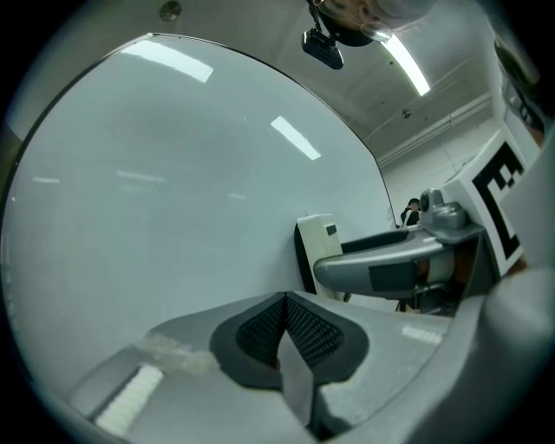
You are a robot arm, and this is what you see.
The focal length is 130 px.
**Where along the depth axis is pixel column 318, row 223, counting from the camera?
1. 6 centimetres
2. 12 centimetres
3. 8 centimetres**
2

**Please compare pixel column 186, row 164 and pixel column 341, row 285 and say which is nearer to the camera.
1. pixel column 341, row 285
2. pixel column 186, row 164**
1

**Give the depth of pixel column 161, row 198 relative to the camera.
1. 5 centimetres
2. 10 centimetres
3. 7 centimetres**
2

**what is distance of pixel column 244, row 143 to the camera
1. 17 centimetres
2. 10 centimetres**
1

**Determine whether pixel column 332, row 246 is positioned at a distance of less than 24 centimetres from the camera.
1. Yes
2. No**
1

